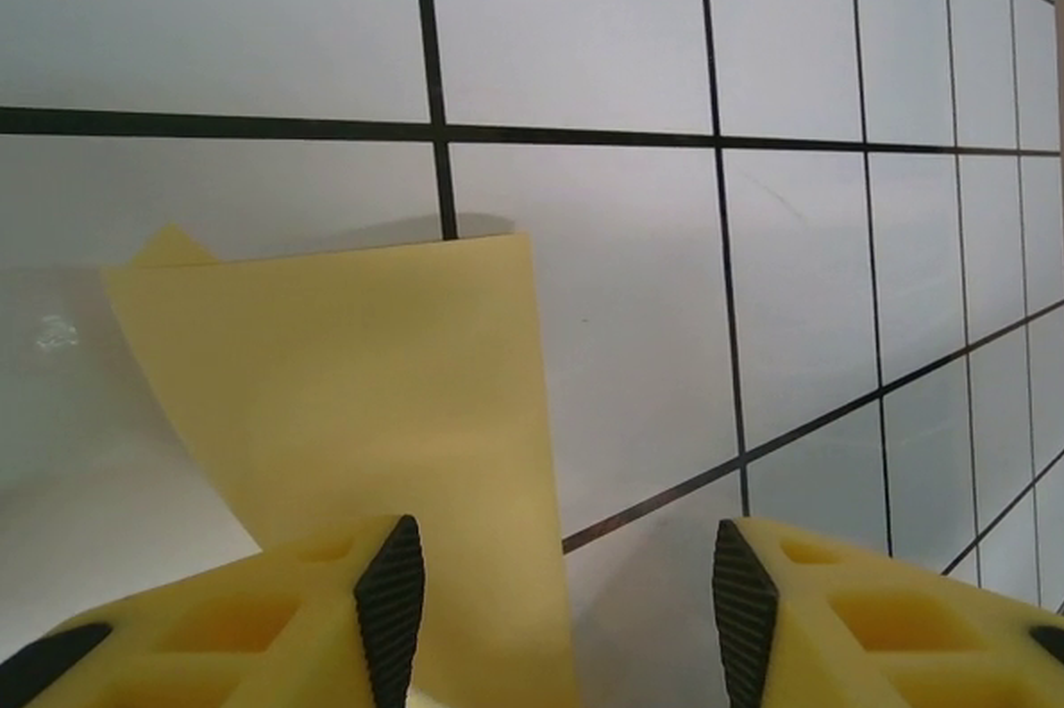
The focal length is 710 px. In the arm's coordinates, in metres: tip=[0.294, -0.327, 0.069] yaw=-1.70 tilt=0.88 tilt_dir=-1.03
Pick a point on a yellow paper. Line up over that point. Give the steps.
Yellow paper: at (344, 385)
Where the gripper would land: (354, 476)
Gap right in the image ≈ -0.002 m
Gap up in the image ≈ 0.018 m
Image right, in the arm's axes = (cos(yaw), sin(yaw)) = (cos(-1.70), sin(-1.70)) = (-0.129, -0.992)
Image up, in the arm's axes = (-sin(yaw), cos(yaw)) = (0.992, -0.129)
Move = gap right · image right + gap up · image up = -0.002 · (-0.129, -0.992) + 0.018 · (0.992, -0.129) = (0.018, 0.000) m
Target = tip + move = (0.294, -0.327) + (0.018, 0.000) = (0.312, -0.327) m
Length of the move = √(0.018² + 0.000²) = 0.018 m
Lined up already (within 0.02 m)? 0.018 < 0.02, so yes
